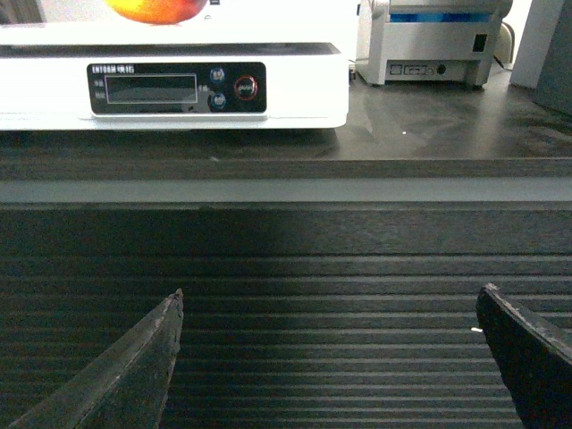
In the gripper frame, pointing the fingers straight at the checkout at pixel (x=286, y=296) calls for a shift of 2 cm left and 14 cm down.
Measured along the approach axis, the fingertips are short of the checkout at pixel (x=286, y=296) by 17 cm.
